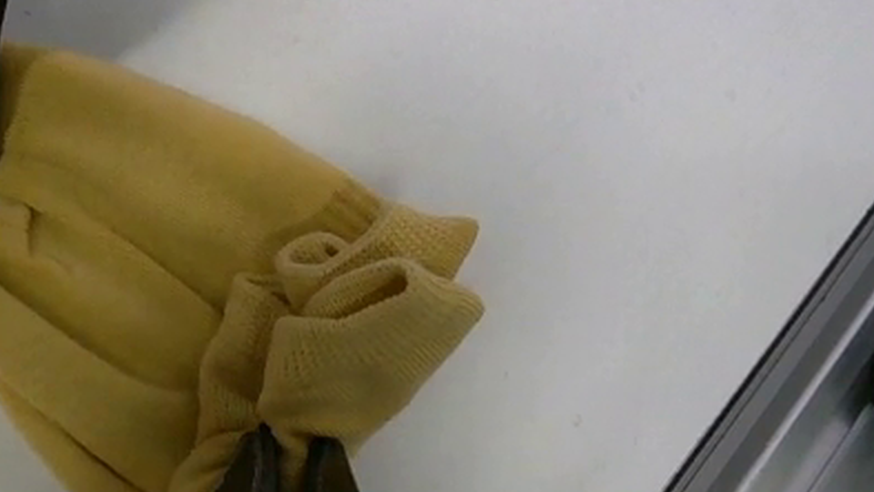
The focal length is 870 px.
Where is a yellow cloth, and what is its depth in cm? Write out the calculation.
Location: (158, 280)
Opposite edges: (18, 49), (338, 438)
Size in pixels = sqrt((338 - 18)**2 + (438 - 49)**2) = 504 px
Actual size ~ 8.1 cm
Distance = focal length * actual size / size in pixels = 870 * 8.1 / 504 = 14.0 cm
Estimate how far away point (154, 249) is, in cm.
15.0
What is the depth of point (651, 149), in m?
0.206
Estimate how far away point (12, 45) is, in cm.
14.1
